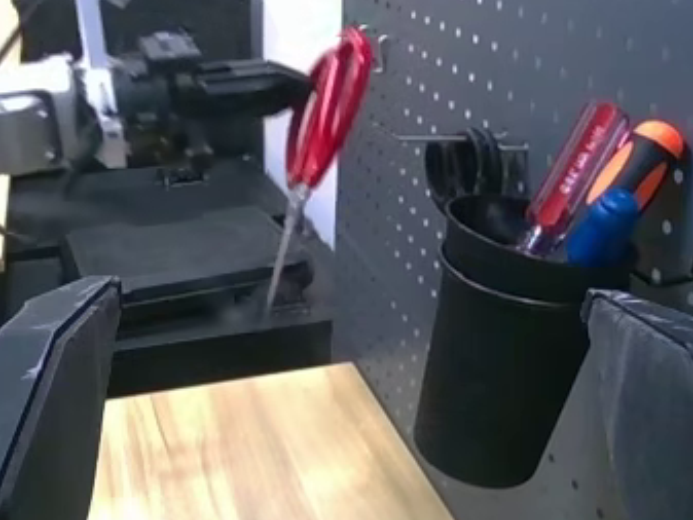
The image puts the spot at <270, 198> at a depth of 1541 mm.
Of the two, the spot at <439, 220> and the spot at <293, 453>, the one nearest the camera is the spot at <439, 220>.
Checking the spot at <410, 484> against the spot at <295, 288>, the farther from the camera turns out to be the spot at <295, 288>.
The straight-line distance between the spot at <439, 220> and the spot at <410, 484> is 224 mm.
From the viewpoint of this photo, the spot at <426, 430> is 376 mm away.
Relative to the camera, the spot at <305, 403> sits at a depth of 758 mm.
